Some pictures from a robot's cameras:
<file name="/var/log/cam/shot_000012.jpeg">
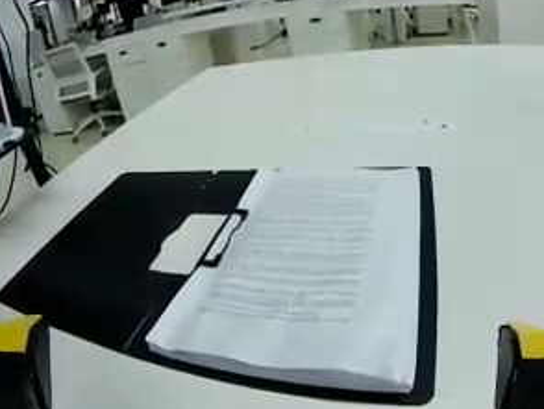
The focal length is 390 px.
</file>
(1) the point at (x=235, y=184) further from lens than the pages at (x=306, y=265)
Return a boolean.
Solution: true
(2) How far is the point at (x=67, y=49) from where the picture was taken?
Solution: About 285.2 centimetres.
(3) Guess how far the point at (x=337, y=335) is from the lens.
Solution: About 27.7 centimetres from the camera.
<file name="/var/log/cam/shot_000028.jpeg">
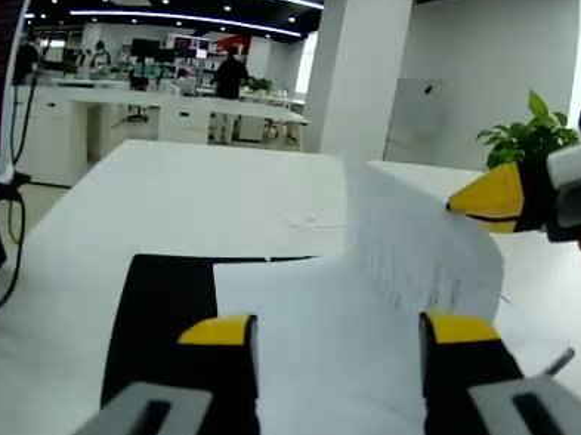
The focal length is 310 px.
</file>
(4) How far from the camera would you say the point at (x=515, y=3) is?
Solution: I'd say 188.7 centimetres.
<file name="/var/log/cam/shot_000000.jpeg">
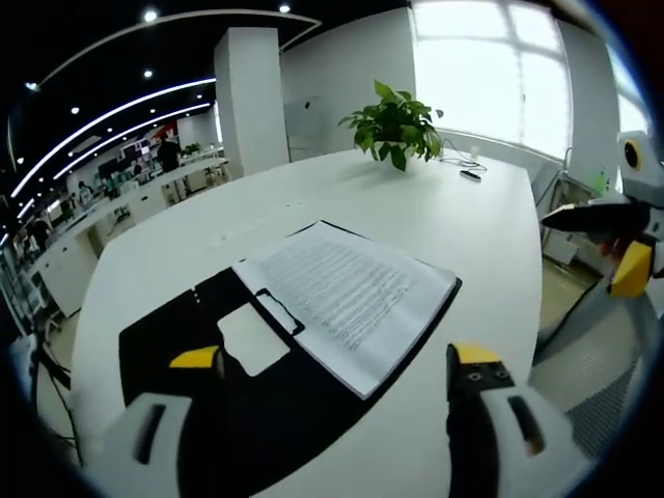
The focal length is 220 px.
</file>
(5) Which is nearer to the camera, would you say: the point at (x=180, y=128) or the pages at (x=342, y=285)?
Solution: The pages at (x=342, y=285), it seems.
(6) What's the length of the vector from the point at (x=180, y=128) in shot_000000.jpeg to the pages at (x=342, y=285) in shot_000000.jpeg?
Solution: My estimate is 718.1 centimetres.
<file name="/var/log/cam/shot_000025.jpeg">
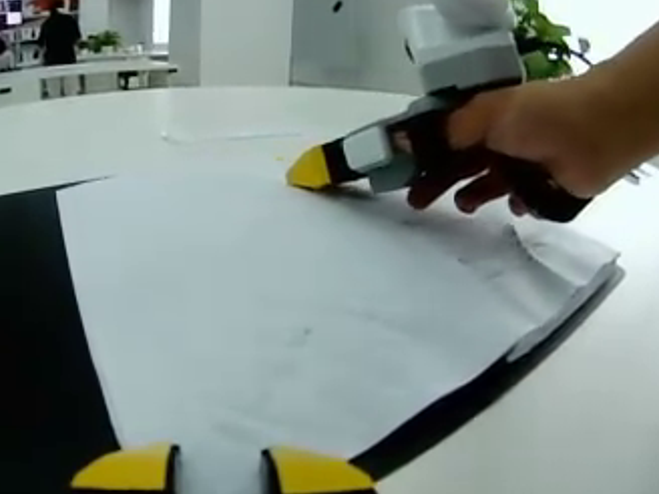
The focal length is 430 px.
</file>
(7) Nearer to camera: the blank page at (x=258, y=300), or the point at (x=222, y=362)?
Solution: The point at (x=222, y=362) is closer to the camera.
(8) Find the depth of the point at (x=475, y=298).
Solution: Somewhere near 20.9 centimetres.
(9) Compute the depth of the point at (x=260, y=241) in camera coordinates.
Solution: Its depth is about 24.0 centimetres.
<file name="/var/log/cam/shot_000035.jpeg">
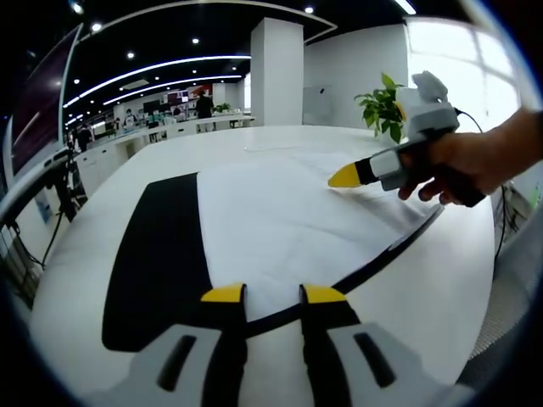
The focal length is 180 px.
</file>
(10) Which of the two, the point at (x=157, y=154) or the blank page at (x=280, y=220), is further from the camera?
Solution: Farther: the point at (x=157, y=154)
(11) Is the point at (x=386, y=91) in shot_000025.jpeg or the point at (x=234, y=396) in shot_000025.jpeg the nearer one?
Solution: The point at (x=234, y=396) in shot_000025.jpeg, I think.
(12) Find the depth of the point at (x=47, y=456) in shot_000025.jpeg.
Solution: Estimated at 9.8 centimetres.
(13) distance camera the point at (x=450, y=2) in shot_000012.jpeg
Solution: Close to 200.3 centimetres.
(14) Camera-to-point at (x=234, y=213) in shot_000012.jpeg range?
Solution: Maybe 45.5 centimetres.
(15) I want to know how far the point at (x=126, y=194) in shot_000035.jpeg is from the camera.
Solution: I'd say 26.2 centimetres.
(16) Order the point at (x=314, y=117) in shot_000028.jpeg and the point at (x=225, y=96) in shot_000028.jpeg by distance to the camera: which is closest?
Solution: The point at (x=314, y=117) in shot_000028.jpeg is the nearer one.
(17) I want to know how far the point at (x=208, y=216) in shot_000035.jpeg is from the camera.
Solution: 20.1 centimetres.
